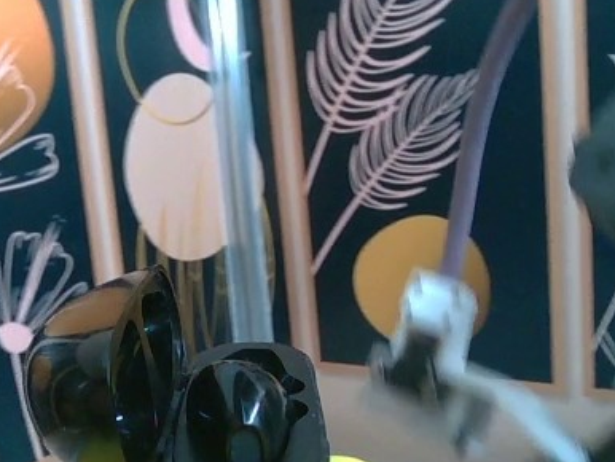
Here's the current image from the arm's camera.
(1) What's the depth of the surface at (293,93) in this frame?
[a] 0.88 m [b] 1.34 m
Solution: [a] 0.88 m
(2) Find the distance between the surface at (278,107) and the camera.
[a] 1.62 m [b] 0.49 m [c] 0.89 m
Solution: [c] 0.89 m
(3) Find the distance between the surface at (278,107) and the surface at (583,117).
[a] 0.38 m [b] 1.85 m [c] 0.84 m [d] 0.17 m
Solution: [a] 0.38 m
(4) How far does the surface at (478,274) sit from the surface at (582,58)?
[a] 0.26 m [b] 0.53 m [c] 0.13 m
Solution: [a] 0.26 m
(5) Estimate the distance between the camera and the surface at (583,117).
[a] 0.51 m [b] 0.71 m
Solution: [b] 0.71 m
